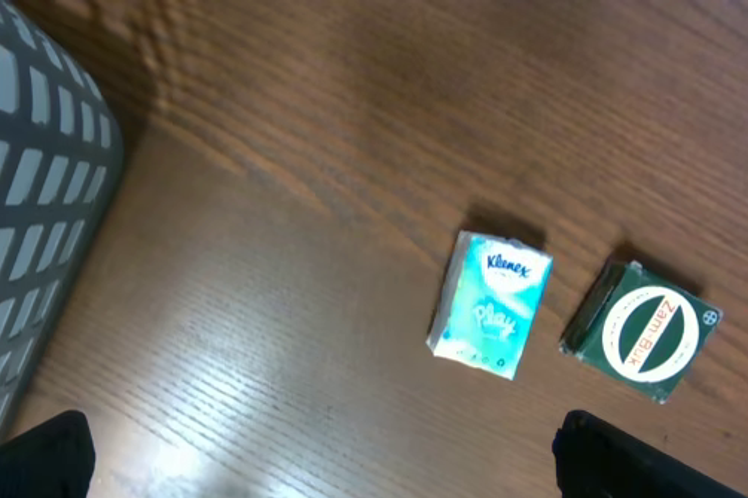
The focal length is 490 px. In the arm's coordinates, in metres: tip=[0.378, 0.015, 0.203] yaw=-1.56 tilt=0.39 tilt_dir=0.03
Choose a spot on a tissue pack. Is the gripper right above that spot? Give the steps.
Tissue pack: pixel (491, 304)
Spot straight below the gripper: (320, 298)
Gap right in the image: about 0.097 m
Gap up in the image: about 0.002 m
Image right, in the arm's axes = (cos(yaw), sin(yaw)) = (cos(-1.56), sin(-1.56)) = (0.011, -1.000)
Image up, in the arm's axes = (-sin(yaw), cos(yaw)) = (1.000, 0.011)
Move = gap right * image right + gap up * image up = 0.097 * (0.011, -1.000) + 0.002 * (1.000, 0.011) = (0.003, -0.097) m
New position = tip + move = (0.378, 0.015) + (0.003, -0.097) = (0.381, -0.082) m
Length of the move = sqrt(0.003^2 + (-0.097)^2) = 0.097 m
Lined up (within 0.02 m)? 0.097 >= 0.02, so no
